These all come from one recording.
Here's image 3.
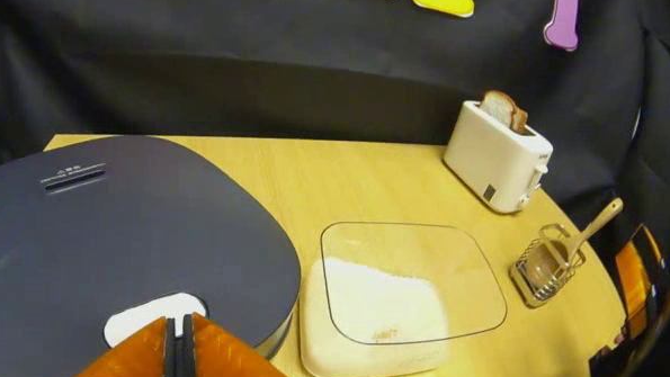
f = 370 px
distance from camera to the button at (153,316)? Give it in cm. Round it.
13 centimeters
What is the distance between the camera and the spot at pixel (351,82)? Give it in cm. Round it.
67 centimeters
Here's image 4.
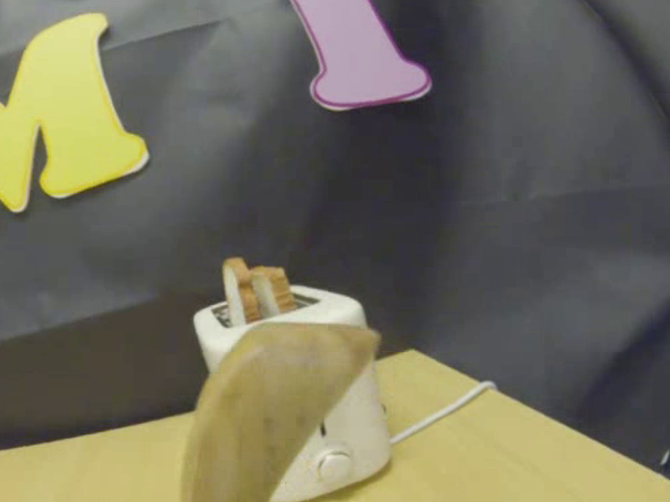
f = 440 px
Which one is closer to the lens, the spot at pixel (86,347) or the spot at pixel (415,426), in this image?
the spot at pixel (415,426)
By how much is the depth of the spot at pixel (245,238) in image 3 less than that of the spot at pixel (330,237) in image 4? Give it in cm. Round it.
36 centimeters
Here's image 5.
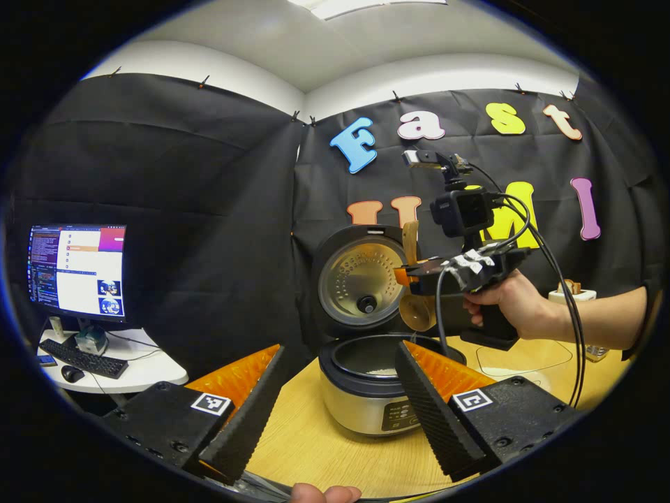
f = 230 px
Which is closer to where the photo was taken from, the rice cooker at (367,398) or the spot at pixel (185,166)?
the rice cooker at (367,398)
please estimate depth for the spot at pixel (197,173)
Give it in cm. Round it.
71 centimeters
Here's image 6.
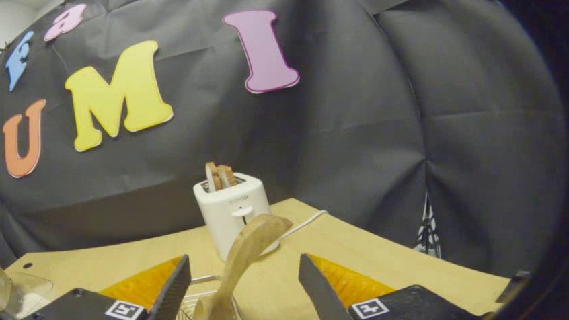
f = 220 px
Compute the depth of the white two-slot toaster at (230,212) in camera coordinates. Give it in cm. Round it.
36 centimeters
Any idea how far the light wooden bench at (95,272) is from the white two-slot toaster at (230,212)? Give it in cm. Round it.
43 centimeters
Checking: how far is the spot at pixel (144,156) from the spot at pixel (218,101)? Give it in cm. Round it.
26 centimeters
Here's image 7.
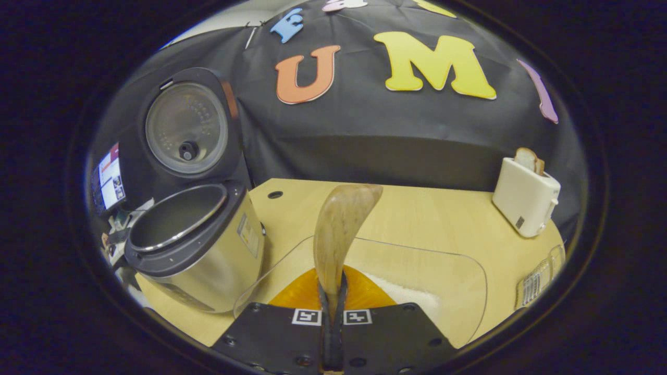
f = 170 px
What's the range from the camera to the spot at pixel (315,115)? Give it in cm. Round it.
59 centimeters
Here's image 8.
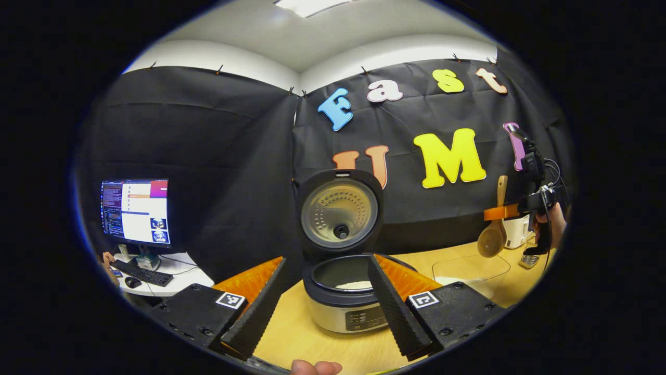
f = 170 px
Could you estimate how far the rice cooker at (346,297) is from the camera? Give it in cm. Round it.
22 centimeters
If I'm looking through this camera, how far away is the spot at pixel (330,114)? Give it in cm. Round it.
99 centimeters
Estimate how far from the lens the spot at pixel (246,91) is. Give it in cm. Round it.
80 centimeters
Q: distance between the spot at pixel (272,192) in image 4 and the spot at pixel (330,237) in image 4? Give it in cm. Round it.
9 centimeters
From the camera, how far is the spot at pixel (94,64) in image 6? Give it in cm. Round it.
45 centimeters
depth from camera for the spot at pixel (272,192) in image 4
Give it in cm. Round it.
53 centimeters
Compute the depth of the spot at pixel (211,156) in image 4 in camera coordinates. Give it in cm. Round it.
51 centimeters
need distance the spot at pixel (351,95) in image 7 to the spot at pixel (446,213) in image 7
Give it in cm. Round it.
52 centimeters
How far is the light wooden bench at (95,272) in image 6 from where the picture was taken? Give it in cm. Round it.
33 centimeters
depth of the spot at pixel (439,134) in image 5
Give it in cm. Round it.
77 centimeters
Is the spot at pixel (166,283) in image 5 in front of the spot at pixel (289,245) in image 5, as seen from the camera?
yes
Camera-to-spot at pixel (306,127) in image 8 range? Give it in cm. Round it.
105 centimeters
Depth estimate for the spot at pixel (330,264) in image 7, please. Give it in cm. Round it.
10 centimeters
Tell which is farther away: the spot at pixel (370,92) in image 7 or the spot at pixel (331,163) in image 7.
the spot at pixel (331,163) in image 7
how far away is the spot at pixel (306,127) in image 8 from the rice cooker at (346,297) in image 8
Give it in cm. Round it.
109 centimeters
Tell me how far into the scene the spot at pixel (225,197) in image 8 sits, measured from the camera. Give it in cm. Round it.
73 centimeters
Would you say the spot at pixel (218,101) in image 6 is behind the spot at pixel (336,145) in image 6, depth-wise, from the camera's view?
no
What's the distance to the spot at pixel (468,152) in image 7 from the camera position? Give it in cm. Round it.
39 centimeters
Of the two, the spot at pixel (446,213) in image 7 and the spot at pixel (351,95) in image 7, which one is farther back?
the spot at pixel (351,95) in image 7
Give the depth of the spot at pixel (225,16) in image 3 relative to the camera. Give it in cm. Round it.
54 centimeters
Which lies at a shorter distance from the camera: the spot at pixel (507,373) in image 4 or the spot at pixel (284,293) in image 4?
the spot at pixel (284,293) in image 4
